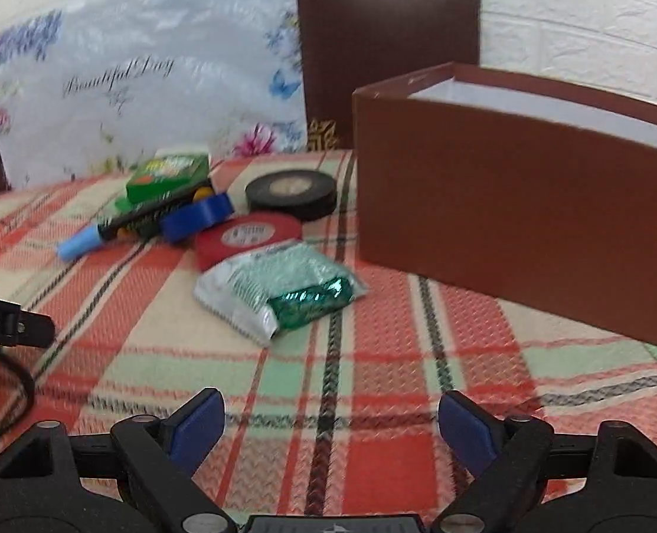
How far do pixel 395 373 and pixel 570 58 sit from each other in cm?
48.7

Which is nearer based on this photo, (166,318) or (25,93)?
(166,318)

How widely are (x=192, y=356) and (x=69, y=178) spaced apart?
0.474m

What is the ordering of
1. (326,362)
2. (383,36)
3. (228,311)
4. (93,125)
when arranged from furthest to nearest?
(93,125) → (383,36) → (228,311) → (326,362)

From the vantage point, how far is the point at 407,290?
0.775 ft

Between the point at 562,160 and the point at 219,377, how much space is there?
0.585ft

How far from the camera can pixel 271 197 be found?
0.333 m

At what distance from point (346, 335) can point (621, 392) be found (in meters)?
0.131

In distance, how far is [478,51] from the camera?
433mm

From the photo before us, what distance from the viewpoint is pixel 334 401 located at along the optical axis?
168 mm

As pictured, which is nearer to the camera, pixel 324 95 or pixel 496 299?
pixel 496 299

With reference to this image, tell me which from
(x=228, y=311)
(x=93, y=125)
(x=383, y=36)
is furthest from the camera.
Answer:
(x=93, y=125)

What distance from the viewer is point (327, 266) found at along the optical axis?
22.2 cm

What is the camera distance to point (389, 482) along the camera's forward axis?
0.133 metres

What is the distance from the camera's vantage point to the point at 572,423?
0.472 feet

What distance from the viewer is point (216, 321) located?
0.721 feet

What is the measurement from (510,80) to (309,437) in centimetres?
30.5

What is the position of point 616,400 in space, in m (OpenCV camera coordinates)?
(0.122, 0.055, 0.150)

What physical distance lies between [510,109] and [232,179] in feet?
0.847

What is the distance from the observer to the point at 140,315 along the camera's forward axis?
0.743 feet

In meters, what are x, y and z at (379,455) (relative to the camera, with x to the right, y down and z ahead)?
(0.018, 0.066, 0.143)

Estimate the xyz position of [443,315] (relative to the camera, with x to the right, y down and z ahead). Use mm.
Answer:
(58, 25, 215)

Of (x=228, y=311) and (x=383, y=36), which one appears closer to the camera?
(x=228, y=311)
